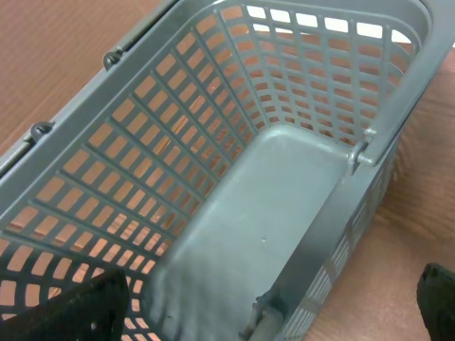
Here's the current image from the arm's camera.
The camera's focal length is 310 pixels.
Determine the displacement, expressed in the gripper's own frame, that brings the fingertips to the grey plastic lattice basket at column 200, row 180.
106 millimetres left, 141 millimetres down and 333 millimetres forward
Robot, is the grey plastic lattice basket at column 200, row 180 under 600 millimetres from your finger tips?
yes
